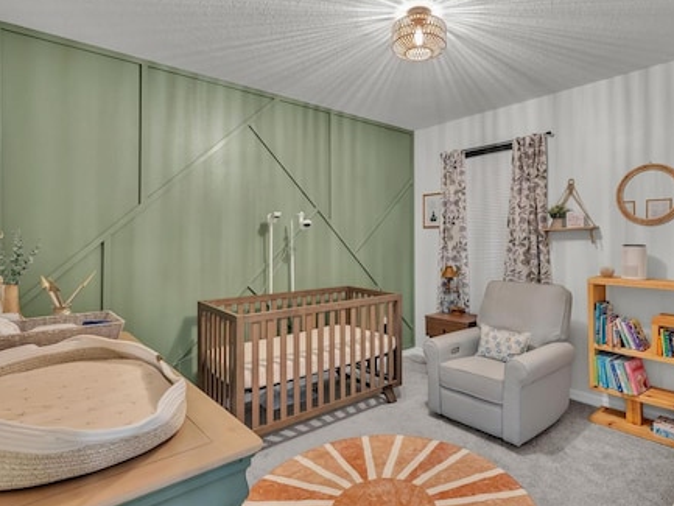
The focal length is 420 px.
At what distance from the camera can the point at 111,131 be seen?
3.06 metres

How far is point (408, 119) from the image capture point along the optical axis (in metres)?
4.29

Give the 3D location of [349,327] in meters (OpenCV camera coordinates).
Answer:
(0.12, 0.58, 3.35)

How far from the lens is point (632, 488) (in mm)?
2079

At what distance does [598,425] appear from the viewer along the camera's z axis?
278 centimetres

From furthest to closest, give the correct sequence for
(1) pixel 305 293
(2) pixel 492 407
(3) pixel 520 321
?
1. (1) pixel 305 293
2. (3) pixel 520 321
3. (2) pixel 492 407

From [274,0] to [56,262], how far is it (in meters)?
2.07

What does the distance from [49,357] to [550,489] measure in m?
2.29

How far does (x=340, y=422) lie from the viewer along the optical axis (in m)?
3.05

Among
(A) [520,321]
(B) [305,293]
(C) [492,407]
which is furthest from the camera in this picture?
(B) [305,293]

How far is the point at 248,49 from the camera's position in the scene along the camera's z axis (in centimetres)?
286

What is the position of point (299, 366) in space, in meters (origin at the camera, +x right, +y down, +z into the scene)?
(-0.23, 0.78, 2.99)

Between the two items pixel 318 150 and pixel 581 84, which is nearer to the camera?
pixel 581 84

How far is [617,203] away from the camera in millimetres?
2969

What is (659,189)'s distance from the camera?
275cm

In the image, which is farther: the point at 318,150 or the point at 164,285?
the point at 318,150

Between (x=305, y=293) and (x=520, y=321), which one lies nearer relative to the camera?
(x=520, y=321)

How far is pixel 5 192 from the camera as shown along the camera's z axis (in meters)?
2.76

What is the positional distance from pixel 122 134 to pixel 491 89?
9.15ft

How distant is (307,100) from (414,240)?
6.39 ft

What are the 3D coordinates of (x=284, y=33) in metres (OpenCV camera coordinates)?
(-0.31, -1.34, 2.62)

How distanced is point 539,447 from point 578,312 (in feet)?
4.11

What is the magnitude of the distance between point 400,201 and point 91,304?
9.81ft
